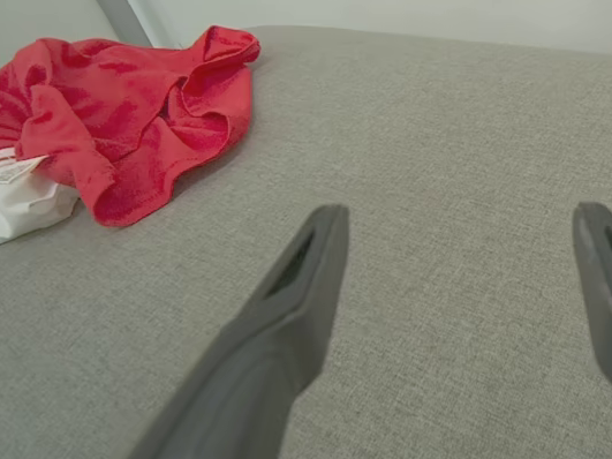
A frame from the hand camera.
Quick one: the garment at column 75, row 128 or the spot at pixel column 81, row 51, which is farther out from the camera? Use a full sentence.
Of the spot at pixel column 81, row 51 and the garment at column 75, row 128, the camera is farther from the spot at pixel column 81, row 51.
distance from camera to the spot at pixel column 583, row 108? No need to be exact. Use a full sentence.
In camera coordinates, the spot at pixel column 583, row 108 has a depth of 12in.
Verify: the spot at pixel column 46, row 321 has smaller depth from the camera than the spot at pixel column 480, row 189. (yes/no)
No
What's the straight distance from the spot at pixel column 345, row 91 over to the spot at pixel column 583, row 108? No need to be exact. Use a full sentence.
Taking depth into account, the spot at pixel column 345, row 91 and the spot at pixel column 583, row 108 are 7in apart.
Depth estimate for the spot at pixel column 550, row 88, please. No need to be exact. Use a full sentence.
Measured from the camera, the spot at pixel column 550, row 88 is 13in away.
